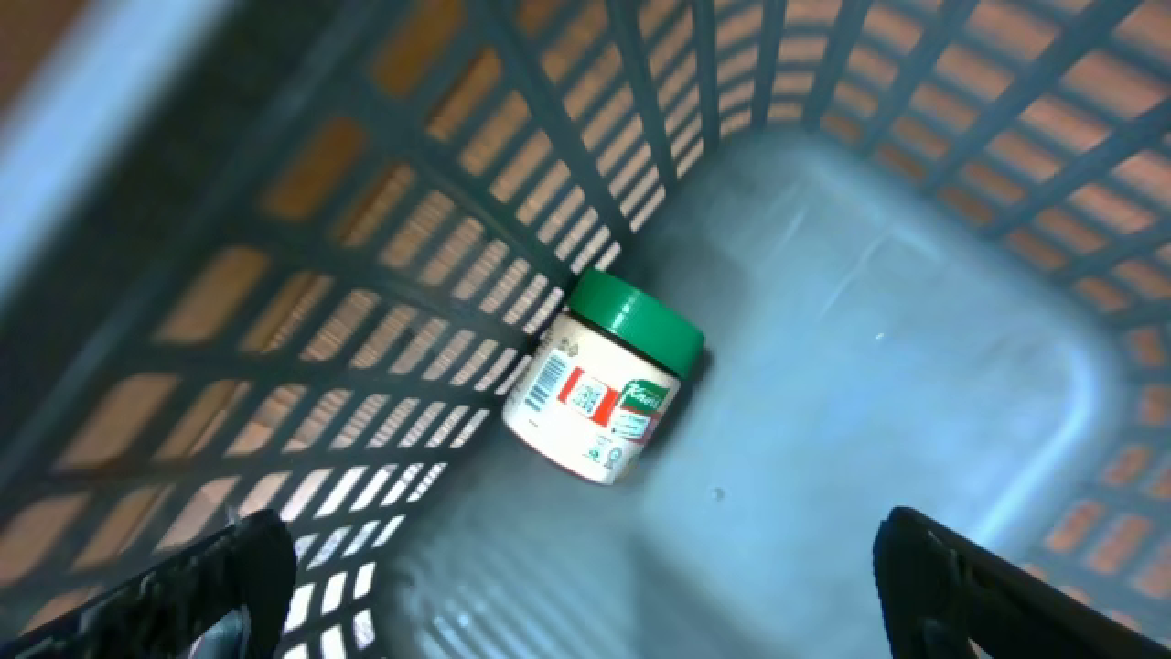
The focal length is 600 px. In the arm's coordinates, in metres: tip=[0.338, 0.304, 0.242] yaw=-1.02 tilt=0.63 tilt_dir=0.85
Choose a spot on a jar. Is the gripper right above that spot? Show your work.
Jar: pixel (591, 396)
Where the gripper would land: (674, 457)
Gap right in the image ≈ -0.029 m
Gap up in the image ≈ 0.029 m
Image right, in the arm's axes = (cos(yaw), sin(yaw)) = (cos(-1.02), sin(-1.02)) = (0.523, -0.852)
Image up, in the arm's axes = (-sin(yaw), cos(yaw)) = (0.852, 0.523)
Move = gap right * image right + gap up * image up = -0.029 * (0.523, -0.852) + 0.029 * (0.852, 0.523) = (0.010, 0.040) m
Target = tip + move = (0.338, 0.304) + (0.010, 0.040) = (0.348, 0.344) m
Distance to move = sqrt(0.010^2 + 0.040^2) = 0.041 m
Lined up (within 0.02 m)? 0.041 >= 0.02, so no
